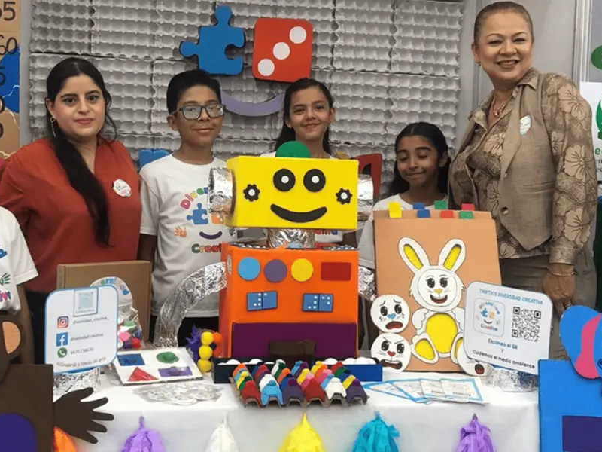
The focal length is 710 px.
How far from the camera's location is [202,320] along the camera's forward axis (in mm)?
2260

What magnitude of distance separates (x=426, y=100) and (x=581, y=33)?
2.49 feet

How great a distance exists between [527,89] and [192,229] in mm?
1058

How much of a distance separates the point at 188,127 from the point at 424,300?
0.92 metres

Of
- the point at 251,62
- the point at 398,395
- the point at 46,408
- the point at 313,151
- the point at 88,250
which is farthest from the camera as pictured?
the point at 251,62

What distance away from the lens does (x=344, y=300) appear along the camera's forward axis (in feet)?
5.44

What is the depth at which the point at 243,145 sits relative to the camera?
3.39 metres

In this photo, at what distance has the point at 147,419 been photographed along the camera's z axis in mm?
1377

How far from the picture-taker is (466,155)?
217 cm

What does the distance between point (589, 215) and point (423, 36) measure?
179 cm

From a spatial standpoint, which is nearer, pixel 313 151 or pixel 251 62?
pixel 313 151

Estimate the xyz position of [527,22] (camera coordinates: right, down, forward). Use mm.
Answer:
(643, -580, 2067)

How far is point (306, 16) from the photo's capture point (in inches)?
134

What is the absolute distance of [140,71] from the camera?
3238mm

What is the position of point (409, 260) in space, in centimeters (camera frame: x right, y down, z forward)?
(27, 8, 178)

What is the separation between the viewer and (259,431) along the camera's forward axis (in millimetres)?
1426

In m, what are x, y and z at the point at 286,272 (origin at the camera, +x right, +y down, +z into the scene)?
(-0.03, 0.10, 1.61)

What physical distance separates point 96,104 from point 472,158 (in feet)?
3.69

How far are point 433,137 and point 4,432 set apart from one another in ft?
5.97

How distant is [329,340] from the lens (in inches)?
65.3

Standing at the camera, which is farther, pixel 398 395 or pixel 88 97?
pixel 88 97

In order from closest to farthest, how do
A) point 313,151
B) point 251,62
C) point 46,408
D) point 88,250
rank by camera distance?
point 46,408
point 88,250
point 313,151
point 251,62

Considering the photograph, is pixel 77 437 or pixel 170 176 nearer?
pixel 77 437
